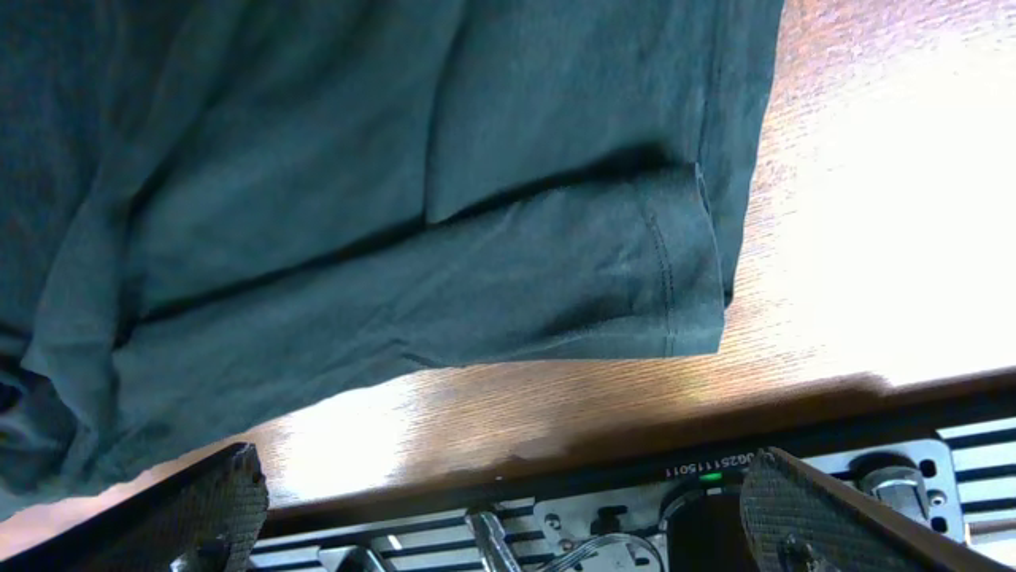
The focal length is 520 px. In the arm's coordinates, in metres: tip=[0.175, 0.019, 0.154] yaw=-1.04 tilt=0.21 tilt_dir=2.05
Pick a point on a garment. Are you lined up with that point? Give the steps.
Garment: at (346, 193)
Where the gripper would land: (577, 222)
Offset right in the picture ≈ -0.117 m
Offset up in the picture ≈ 0.006 m
Picture right, in the arm's axes = (cos(yaw), sin(yaw)) = (cos(-1.04), sin(-1.04)) = (0.506, -0.862)
Picture up, in the arm's axes = (-sin(yaw), cos(yaw)) = (0.862, 0.506)
Move = offset right × picture right + offset up × picture up = -0.117 × (0.506, -0.862) + 0.006 × (0.862, 0.506) = (-0.054, 0.104) m
New position = tip + move = (0.175, 0.019) + (-0.054, 0.104) = (0.121, 0.123) m
Distance to move = √((-0.054)² + 0.104²) = 0.117 m
Lined up (within 0.02 m)? 0.117 ≥ 0.02, so no
